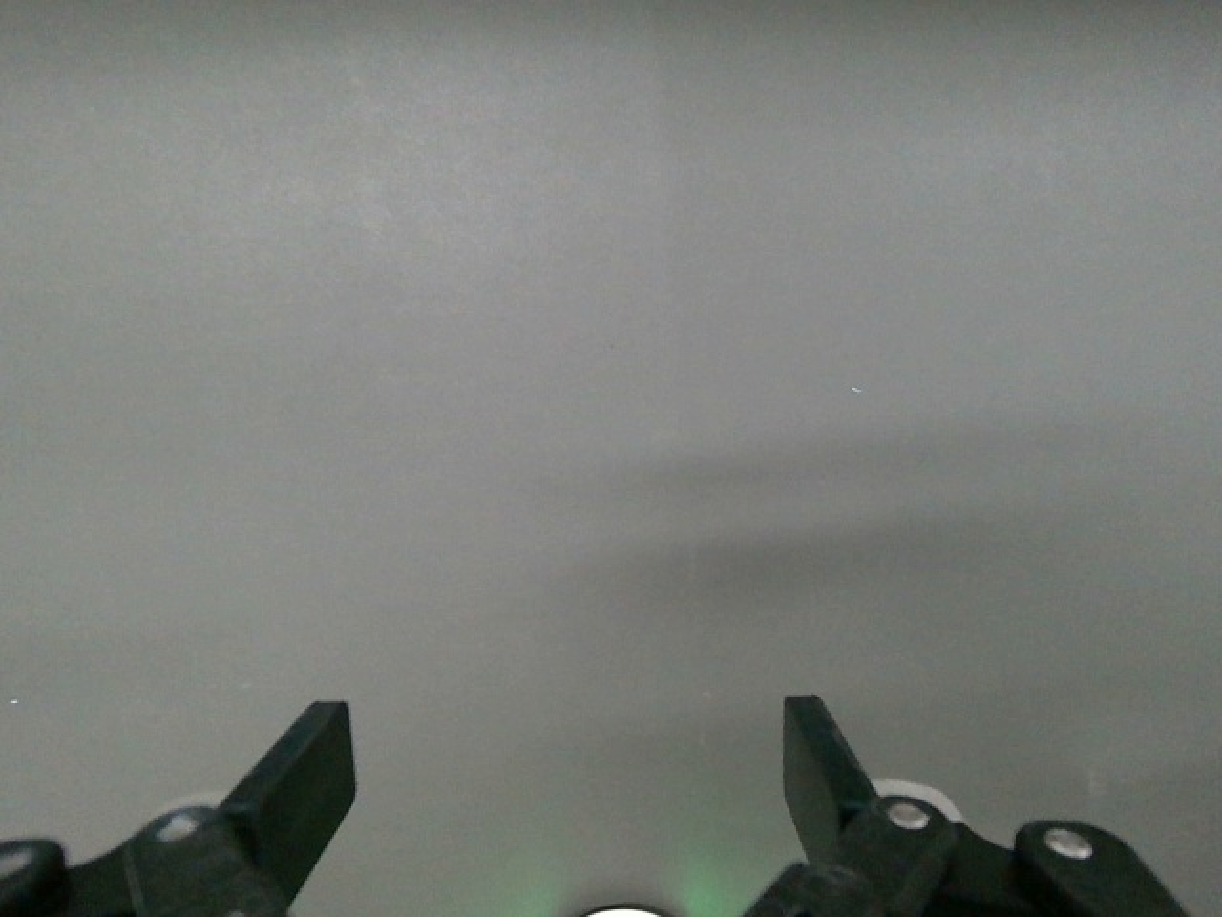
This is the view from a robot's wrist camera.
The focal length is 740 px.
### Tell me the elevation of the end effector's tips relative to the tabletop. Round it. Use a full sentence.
The fingertips are 41 centimetres off the tabletop.

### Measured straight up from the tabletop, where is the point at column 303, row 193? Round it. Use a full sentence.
Relative to the tabletop, the height of the point at column 303, row 193 is 0 centimetres.

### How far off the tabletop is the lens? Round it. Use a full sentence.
The camera is 56 centimetres above the tabletop.

